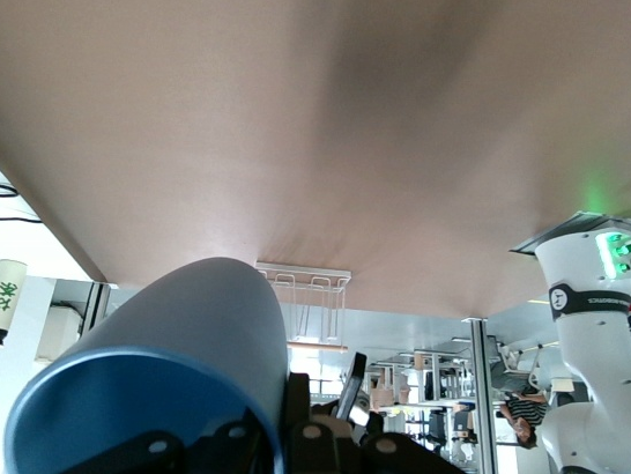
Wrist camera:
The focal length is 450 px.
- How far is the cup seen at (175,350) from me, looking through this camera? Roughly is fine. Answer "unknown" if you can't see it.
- approx. 12 cm
